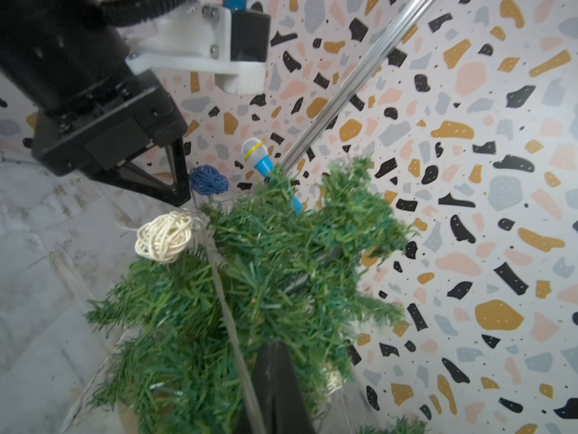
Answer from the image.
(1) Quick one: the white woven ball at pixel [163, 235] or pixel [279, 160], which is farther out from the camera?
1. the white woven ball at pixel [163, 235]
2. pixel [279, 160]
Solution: 2. pixel [279, 160]
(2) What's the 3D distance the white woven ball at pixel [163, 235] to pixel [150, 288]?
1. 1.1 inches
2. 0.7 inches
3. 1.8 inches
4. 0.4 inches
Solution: 3. 1.8 inches
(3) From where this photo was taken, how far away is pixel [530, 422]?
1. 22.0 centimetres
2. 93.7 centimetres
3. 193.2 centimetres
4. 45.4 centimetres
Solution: 4. 45.4 centimetres
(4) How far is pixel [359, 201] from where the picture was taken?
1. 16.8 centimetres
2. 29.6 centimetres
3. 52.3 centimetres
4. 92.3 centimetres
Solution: 1. 16.8 centimetres
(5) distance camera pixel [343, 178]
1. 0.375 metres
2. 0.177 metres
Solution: 2. 0.177 metres
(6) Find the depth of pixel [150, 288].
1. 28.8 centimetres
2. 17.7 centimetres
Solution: 2. 17.7 centimetres
